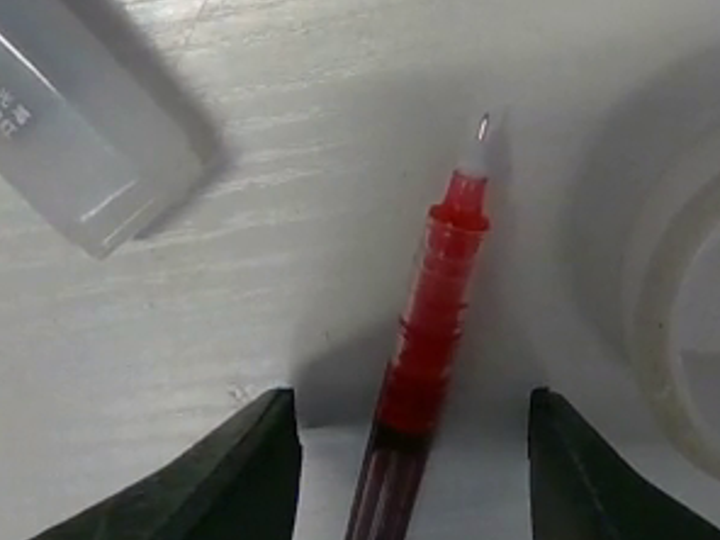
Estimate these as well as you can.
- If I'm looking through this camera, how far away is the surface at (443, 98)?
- 13.3 centimetres
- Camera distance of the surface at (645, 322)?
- 12.0 centimetres
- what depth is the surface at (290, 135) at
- 13.8 centimetres
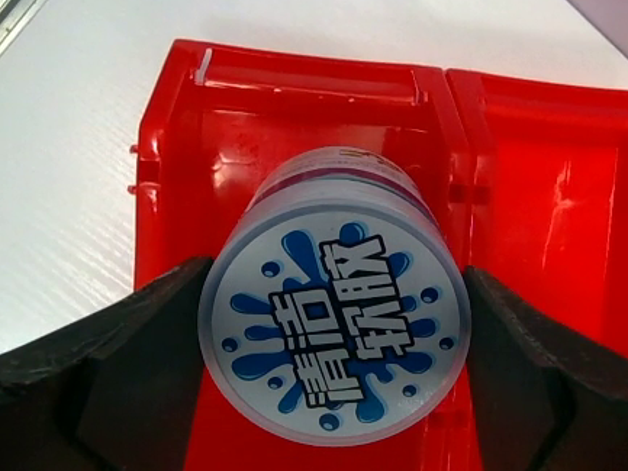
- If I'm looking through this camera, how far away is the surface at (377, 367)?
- 13.5 centimetres
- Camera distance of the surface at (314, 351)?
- 13.4 centimetres
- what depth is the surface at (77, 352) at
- 8.9 centimetres
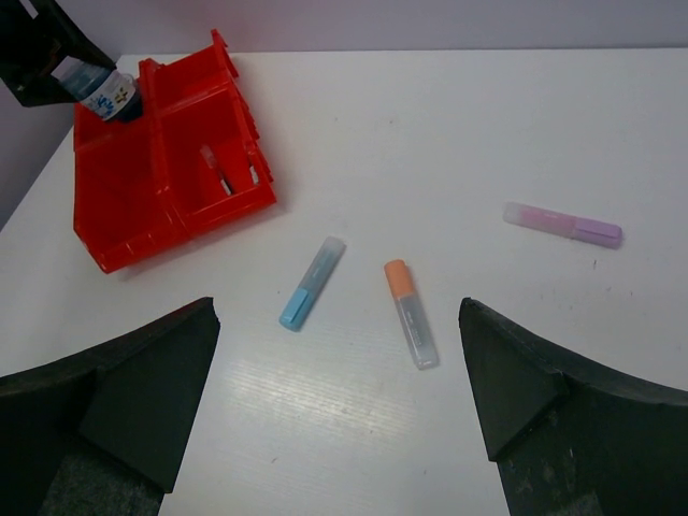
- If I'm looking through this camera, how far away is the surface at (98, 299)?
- 54.7 centimetres
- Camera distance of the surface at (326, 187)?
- 55.1 centimetres
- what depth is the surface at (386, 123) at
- 58.0 centimetres
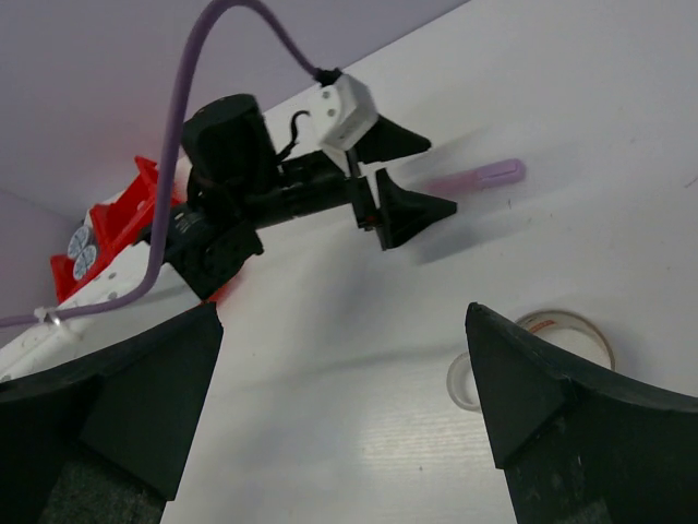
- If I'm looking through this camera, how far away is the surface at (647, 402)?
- 6.6 centimetres
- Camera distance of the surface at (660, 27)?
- 42.2 centimetres
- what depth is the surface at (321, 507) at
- 40.9 centimetres
